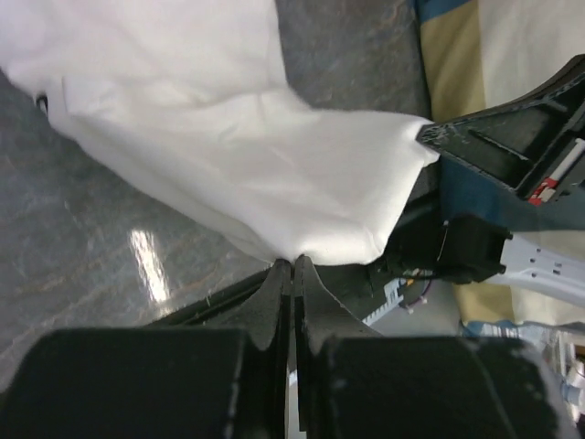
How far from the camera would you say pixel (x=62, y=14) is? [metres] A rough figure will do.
roughly 0.25 m
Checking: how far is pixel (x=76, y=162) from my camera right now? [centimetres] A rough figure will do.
roughly 29 cm
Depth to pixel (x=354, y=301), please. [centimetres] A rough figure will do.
roughly 50 cm
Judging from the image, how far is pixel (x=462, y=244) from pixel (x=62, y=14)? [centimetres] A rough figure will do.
roughly 47 cm
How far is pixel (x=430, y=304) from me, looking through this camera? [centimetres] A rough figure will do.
roughly 64 cm
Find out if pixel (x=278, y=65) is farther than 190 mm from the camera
yes
